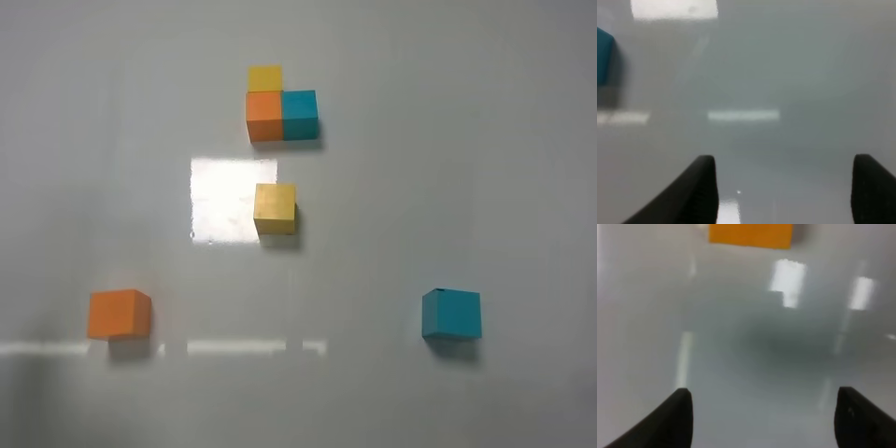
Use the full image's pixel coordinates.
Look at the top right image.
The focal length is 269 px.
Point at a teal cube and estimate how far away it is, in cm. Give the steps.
Pixel: (604, 55)
Edge pixels: (605, 32), (605, 83)
Size in the image = 83 - 32 = 51 px
Actual size ~ 6.0 cm
Distance = focal length * actual size / size in the image = 269 * 6.0 / 51 = 31.6 cm
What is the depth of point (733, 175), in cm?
32.1
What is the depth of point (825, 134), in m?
0.326
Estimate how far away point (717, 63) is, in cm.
32.2
